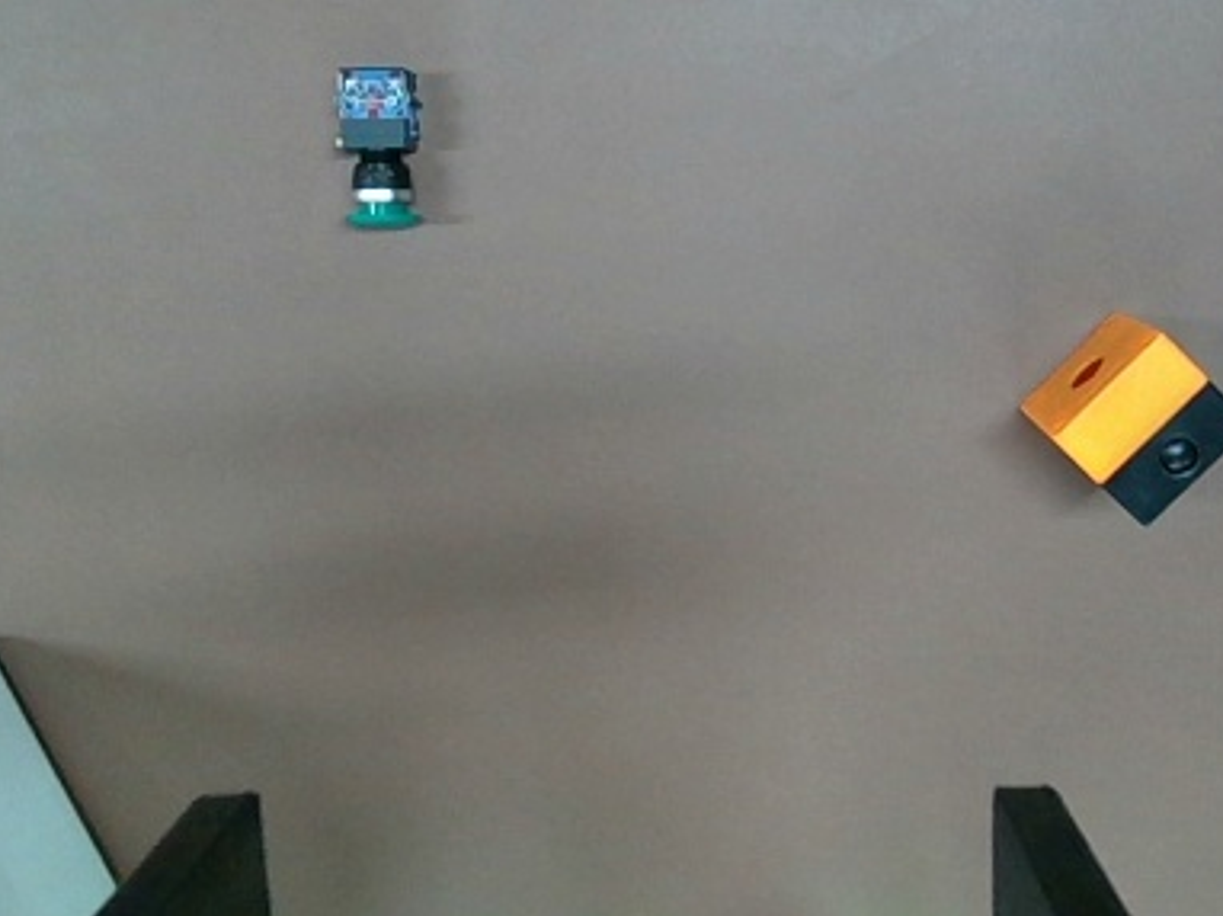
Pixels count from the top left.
For a two-finger grasp, how wide is the orange block? Give it in cm. Digits only.

7.1

